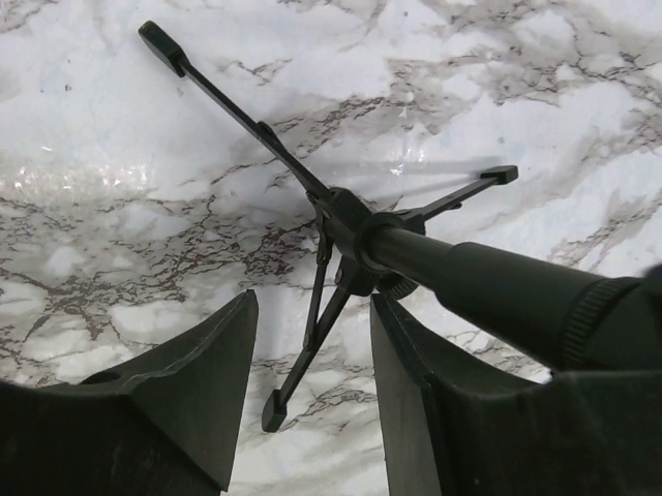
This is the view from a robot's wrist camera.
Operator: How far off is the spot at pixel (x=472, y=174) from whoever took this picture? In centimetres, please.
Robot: 23.6
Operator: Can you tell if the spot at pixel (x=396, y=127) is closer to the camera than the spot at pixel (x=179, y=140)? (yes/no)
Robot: no
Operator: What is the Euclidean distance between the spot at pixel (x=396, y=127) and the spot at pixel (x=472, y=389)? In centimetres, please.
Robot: 17.6
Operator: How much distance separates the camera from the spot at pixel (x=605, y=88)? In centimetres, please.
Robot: 25.5
